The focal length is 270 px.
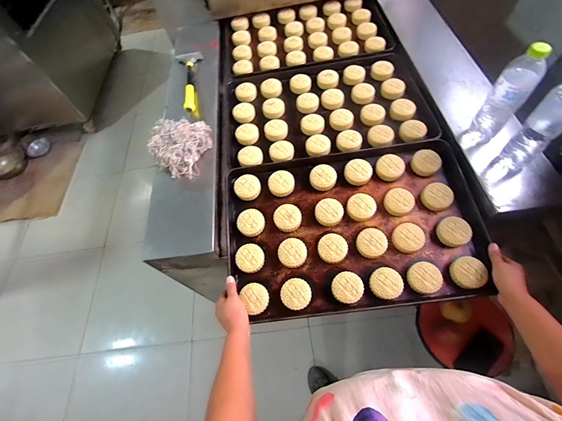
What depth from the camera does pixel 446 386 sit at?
0.312 meters

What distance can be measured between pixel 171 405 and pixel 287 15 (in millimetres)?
1830

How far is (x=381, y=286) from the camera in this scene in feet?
1.945

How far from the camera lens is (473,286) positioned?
576 mm

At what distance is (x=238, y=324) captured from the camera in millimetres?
536

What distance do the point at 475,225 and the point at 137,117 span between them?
95.24 inches

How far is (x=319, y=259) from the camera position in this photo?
2.139 feet

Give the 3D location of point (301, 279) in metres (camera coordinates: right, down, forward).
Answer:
(0.046, 0.156, 0.612)

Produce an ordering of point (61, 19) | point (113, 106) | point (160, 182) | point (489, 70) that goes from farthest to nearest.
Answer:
point (113, 106), point (61, 19), point (489, 70), point (160, 182)

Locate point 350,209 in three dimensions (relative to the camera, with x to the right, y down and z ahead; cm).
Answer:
(17.1, -0.3, 67.1)

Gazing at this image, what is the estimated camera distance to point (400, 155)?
29.20 inches

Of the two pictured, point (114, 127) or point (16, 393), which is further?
point (114, 127)

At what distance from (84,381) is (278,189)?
1.493 m

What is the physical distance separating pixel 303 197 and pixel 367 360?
0.981 metres

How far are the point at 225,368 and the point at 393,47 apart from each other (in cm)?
107.9

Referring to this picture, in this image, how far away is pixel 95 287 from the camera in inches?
63.21

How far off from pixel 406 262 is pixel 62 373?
173.5 centimetres

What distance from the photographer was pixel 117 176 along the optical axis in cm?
196.4

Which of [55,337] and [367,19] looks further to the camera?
[55,337]

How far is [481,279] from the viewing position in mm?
575

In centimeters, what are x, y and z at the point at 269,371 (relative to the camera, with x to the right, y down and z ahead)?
(-5.2, 72.8, 122.9)

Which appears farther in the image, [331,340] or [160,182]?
[331,340]

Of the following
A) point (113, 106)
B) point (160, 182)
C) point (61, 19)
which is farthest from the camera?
point (113, 106)
